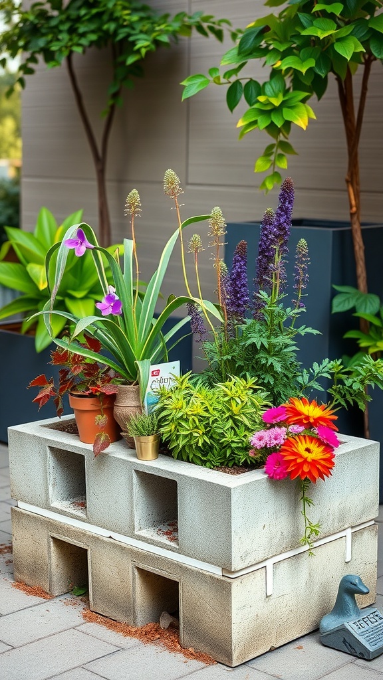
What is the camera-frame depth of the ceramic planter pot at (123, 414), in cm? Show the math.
Edge pixels: (139, 386), (127, 444)
True size across the view ~ 18.2 cm
Size in pixels = sqrt((139 - 127)**2 + (444 - 386)**2) = 59 px
Focal length ~ 920 px
Depth = focal length * true size / size in pixels = 920 * 18.2 / 59 = 283.8 cm
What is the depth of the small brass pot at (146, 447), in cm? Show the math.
Edge pixels: (146, 436), (146, 461)
True size across the view ~ 7.4 cm
Size in pixels = 461 - 436 = 25 px
Depth = focal length * true size / size in pixels = 920 * 7.4 / 25 = 272.3 cm
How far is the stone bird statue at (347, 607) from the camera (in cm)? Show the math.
Edge pixels: (352, 574), (323, 633)
True size across the view ~ 19.0 cm
Size in pixels = sqrt((352 - 323)**2 + (633 - 574)**2) = 66 px
Depth = focal length * true size / size in pixels = 920 * 19.0 / 66 = 264.8 cm
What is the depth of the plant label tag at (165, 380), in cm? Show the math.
Edge pixels: (157, 364), (149, 412)
True size across the view ~ 15.1 cm
Size in pixels = sqrt((157 - 149)**2 + (412 - 364)**2) = 49 px
Depth = focal length * true size / size in pixels = 920 * 15.1 / 49 = 283.5 cm
